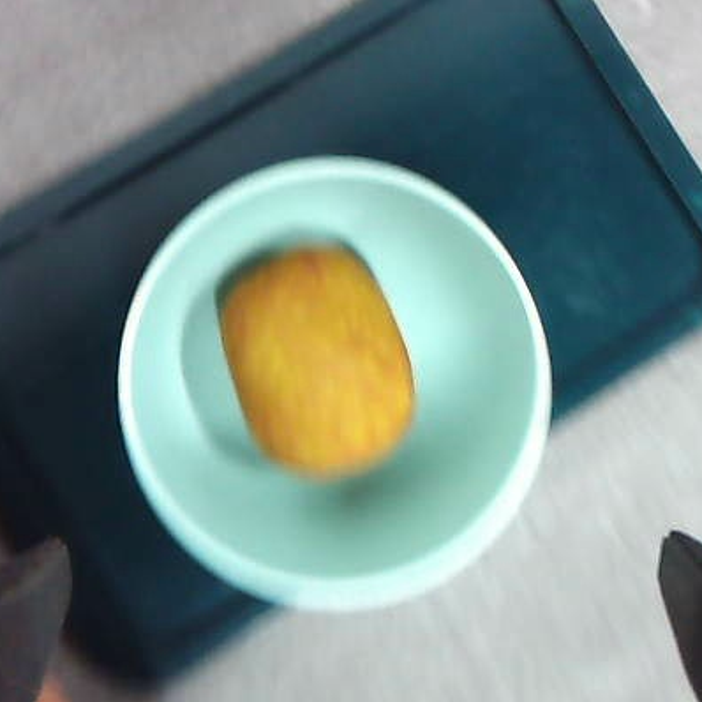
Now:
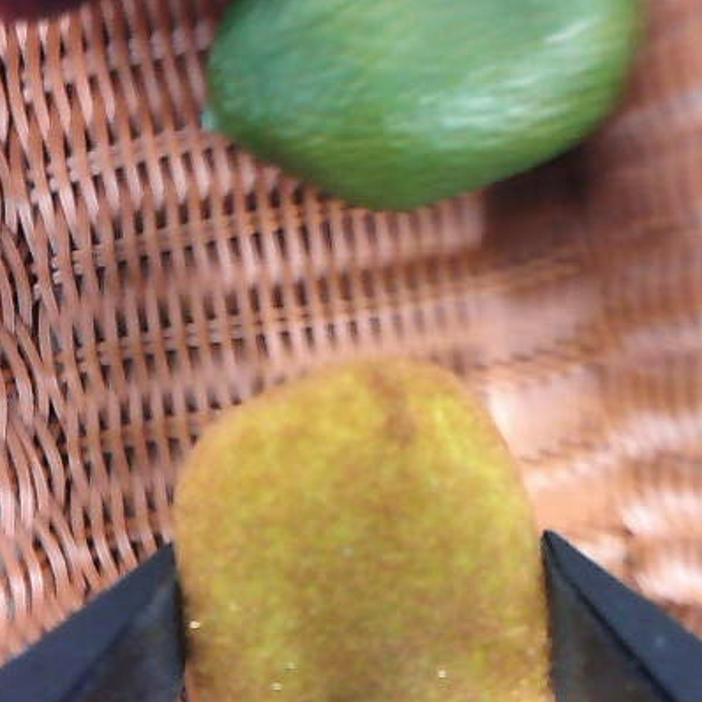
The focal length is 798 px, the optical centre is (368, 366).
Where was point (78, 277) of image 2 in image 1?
out of view
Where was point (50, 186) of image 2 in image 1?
out of view
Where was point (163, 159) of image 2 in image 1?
out of view
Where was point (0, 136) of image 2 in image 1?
out of view
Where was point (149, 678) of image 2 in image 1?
on the gripper
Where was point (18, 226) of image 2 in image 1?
out of view
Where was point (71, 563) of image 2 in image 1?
out of view
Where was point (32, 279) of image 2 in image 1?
out of view
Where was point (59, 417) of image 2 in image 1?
out of view
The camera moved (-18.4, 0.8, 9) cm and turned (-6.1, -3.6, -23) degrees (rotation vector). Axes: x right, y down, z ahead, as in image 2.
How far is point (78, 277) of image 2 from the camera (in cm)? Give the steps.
Match in image 1: out of view, so can't triangulate
Depth by eye: about 18.7 cm
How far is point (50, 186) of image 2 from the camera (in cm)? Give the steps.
Match in image 1: out of view, so can't triangulate
Depth by eye: about 18.7 cm
